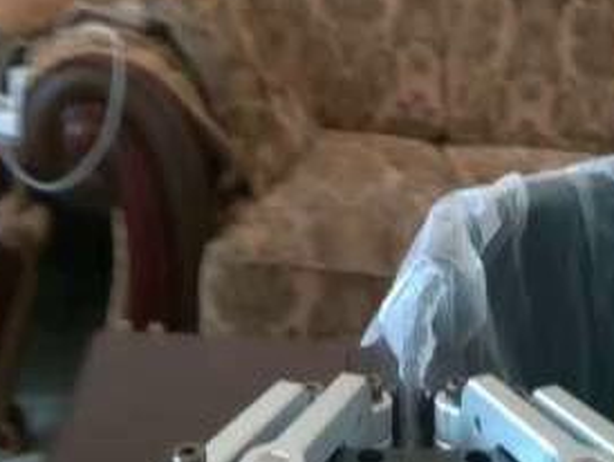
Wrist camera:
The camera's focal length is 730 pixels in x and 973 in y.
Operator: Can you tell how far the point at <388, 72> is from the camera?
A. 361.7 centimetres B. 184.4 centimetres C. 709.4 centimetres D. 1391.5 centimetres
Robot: B.
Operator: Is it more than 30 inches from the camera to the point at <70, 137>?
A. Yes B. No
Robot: A.
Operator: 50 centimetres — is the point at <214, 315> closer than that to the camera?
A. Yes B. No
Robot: B.
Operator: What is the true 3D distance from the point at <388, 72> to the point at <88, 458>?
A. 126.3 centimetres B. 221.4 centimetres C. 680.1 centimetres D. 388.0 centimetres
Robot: A.
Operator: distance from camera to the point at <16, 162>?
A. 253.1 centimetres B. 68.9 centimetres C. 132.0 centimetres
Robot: C.
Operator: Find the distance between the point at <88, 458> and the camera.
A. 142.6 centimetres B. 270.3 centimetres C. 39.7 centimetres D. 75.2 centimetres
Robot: D.
